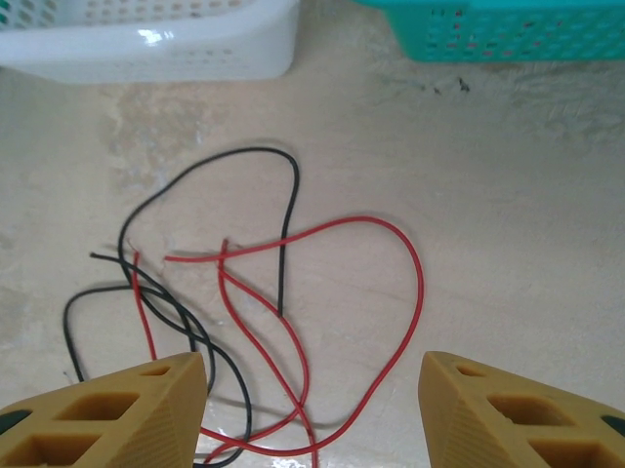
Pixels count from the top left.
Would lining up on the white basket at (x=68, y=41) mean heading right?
no
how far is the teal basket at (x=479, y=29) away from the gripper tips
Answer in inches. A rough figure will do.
7 inches
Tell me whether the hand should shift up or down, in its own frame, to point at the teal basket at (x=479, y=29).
up
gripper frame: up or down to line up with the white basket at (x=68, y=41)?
up
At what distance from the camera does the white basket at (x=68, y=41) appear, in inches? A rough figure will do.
7 inches
